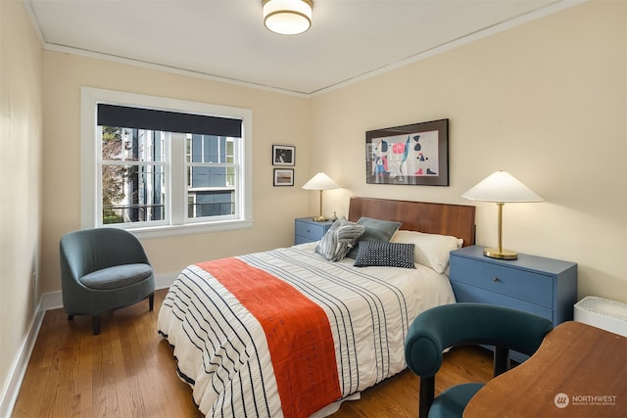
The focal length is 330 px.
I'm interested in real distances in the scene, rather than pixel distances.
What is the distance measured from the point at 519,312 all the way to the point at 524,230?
1596 mm

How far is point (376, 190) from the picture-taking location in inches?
153

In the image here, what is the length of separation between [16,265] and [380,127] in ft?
11.4

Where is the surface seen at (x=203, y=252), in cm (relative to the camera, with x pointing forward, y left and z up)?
(416, 140, -55)

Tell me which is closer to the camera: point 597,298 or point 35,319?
point 597,298

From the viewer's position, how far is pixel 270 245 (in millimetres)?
4688

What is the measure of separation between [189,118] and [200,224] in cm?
129

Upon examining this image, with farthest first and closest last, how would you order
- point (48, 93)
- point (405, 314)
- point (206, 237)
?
point (206, 237), point (48, 93), point (405, 314)

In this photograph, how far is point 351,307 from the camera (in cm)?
198

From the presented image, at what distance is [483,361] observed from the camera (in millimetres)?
2389

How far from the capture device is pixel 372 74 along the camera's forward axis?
385cm

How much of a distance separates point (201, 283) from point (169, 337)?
0.52 metres

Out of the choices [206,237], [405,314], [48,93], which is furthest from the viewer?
[206,237]

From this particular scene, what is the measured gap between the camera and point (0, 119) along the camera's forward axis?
1.74 metres

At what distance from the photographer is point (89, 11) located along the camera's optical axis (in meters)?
2.55

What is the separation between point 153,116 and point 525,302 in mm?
3948

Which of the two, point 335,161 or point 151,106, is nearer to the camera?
point 151,106

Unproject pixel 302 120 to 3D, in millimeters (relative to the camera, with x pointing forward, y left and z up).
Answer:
(4867, 167, 1310)

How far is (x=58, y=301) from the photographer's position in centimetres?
331

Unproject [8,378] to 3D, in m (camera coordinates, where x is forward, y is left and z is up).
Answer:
(1.89, 1.76, -0.98)

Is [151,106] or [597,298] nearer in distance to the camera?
[597,298]

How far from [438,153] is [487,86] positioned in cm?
69

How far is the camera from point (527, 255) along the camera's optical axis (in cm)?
260
